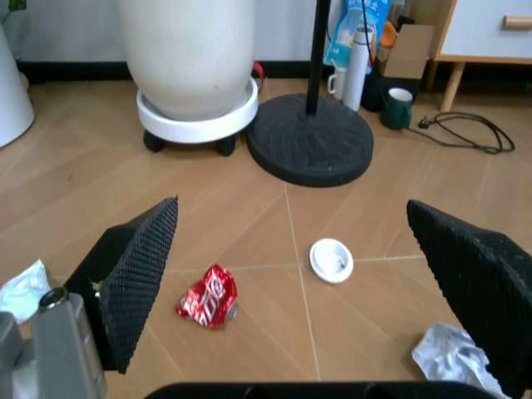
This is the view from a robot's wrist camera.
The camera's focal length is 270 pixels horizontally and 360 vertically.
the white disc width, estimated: 9.4cm.
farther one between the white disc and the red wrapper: The white disc.
